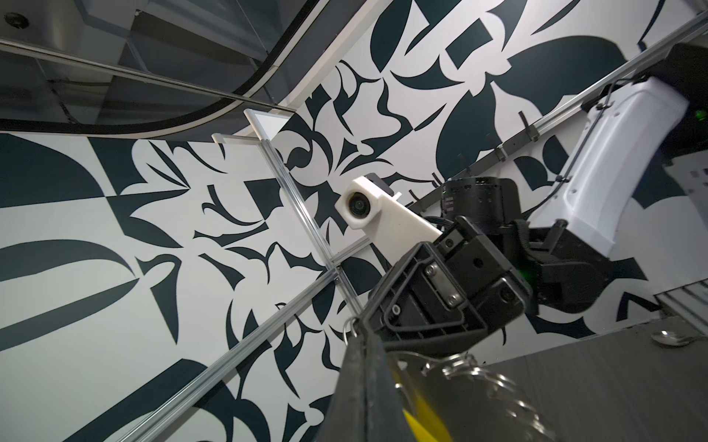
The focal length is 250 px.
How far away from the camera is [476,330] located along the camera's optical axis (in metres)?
0.14

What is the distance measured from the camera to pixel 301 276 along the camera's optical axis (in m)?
0.79

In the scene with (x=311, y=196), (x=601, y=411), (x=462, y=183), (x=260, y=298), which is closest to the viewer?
(x=462, y=183)

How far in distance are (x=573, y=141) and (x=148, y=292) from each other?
955mm

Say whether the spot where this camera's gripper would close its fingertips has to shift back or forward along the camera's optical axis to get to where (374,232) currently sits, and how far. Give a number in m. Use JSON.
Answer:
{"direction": "forward", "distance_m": 0.114}

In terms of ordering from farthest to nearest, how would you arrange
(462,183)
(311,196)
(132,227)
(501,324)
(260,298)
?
(311,196) > (260,298) > (132,227) > (462,183) > (501,324)

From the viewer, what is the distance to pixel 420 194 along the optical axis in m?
0.74

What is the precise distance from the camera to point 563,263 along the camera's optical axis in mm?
208

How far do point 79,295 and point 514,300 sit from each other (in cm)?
61.7

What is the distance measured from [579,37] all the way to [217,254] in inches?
37.51

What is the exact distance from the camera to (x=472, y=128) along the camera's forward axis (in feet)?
2.14

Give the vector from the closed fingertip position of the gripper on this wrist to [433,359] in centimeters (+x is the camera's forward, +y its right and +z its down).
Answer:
(2.3, 3.4, 1.5)

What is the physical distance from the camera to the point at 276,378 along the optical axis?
1.924ft

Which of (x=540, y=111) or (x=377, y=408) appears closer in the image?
(x=377, y=408)

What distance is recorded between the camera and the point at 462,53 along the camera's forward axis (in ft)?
2.08

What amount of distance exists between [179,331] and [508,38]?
939mm

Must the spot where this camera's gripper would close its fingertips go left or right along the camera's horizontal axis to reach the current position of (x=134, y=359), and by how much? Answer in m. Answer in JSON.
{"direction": "left", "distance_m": 0.389}

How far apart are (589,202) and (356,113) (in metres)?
0.65

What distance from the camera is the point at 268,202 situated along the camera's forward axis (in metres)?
0.83

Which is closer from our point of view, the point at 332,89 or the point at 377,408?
the point at 377,408

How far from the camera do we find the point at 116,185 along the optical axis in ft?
1.69

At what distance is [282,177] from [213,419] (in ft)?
2.16

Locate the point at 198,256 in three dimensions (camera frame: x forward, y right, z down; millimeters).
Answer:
(576, -385, 98)

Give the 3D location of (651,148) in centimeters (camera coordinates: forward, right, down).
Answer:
(23.1, 27.1, -5.5)

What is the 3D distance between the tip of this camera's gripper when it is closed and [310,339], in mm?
696

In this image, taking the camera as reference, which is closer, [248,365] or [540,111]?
[248,365]

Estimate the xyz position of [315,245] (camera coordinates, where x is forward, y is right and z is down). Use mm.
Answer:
(903, -173, 118)
